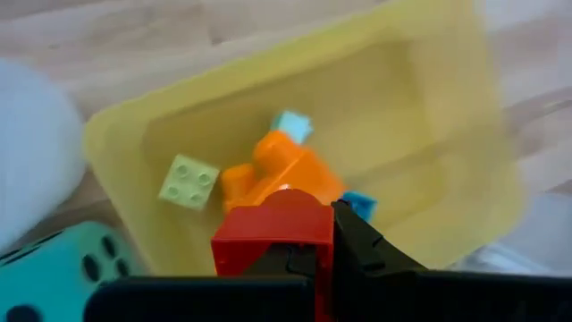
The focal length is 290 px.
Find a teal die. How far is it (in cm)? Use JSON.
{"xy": [54, 271], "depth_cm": 14.8}
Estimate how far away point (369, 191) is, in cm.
26.2
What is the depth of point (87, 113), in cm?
20.4
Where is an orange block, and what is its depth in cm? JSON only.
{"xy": [289, 164], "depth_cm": 17.7}
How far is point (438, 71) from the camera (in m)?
0.263
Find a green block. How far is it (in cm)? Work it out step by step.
Location: (191, 175)
Edges: (179, 205), (198, 161)
Size in pixels = √((198 - 179)² + (205 - 161)²) = 48 px
Physical size ≈ 3.4 cm
Distance = focal length · physical size / size in pixels = 290 · 3.4 / 48 = 20.5 cm
